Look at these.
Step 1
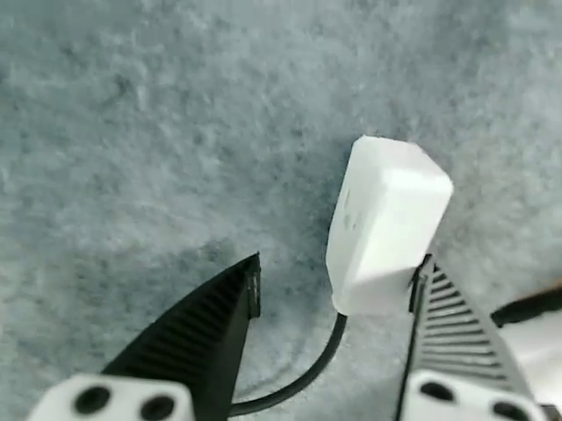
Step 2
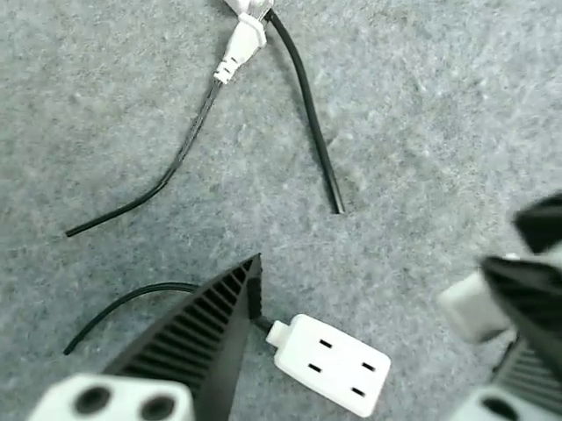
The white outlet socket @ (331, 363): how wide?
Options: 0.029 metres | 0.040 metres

0.029 metres

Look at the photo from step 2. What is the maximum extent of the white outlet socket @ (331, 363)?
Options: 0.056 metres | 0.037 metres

0.056 metres

